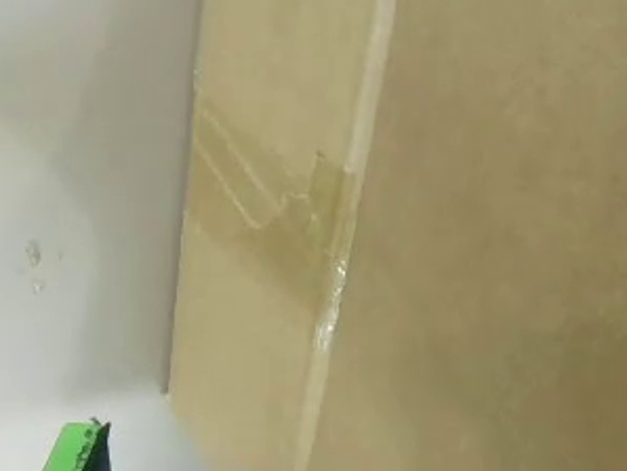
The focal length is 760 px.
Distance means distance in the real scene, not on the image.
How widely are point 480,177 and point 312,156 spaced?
0.237 ft

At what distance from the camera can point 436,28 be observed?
0.513 feet

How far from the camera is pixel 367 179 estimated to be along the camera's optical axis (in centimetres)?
18.5

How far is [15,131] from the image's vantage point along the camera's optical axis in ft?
0.818

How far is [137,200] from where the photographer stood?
0.290 m

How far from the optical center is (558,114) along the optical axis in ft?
0.420

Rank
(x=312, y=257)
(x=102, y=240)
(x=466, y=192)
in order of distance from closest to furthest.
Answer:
1. (x=466, y=192)
2. (x=312, y=257)
3. (x=102, y=240)

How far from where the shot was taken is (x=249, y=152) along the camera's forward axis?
0.798ft

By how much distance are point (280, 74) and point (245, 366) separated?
104 mm

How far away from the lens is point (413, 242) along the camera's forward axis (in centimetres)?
17.0

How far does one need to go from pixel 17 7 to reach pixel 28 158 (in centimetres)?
5.5

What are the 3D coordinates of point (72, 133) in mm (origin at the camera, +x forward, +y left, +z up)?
(262, 86, 37)

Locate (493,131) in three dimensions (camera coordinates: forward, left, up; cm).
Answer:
(14.3, -3.5, 2.0)

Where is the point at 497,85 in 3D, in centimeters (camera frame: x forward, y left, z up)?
(14.1, -3.5, 2.9)

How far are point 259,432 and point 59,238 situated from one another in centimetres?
10.4

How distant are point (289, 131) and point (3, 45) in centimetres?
10.2

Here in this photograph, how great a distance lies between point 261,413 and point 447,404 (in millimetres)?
106

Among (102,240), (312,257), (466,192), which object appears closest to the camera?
(466,192)

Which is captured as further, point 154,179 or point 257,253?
point 154,179

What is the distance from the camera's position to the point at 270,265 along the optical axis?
0.240m

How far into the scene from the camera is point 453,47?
15.2 centimetres

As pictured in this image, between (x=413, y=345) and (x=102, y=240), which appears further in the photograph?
(x=102, y=240)
